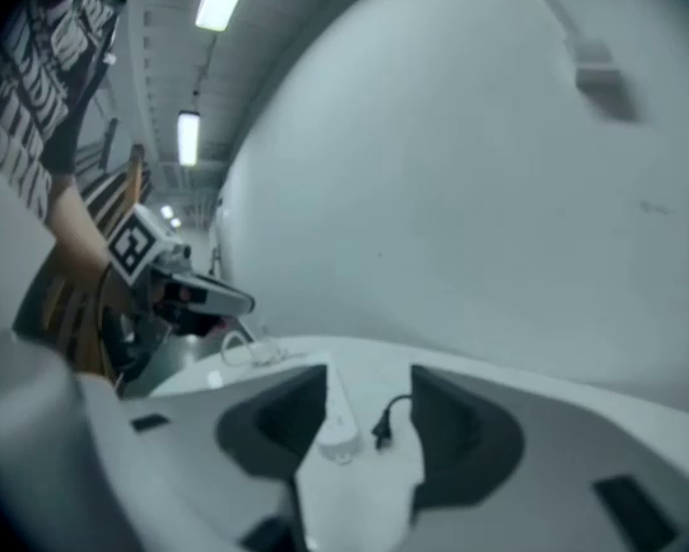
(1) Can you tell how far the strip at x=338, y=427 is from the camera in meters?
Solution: 0.20 meters.
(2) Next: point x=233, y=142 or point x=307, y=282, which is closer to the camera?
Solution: Point x=307, y=282.
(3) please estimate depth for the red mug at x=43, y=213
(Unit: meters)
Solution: Not found.
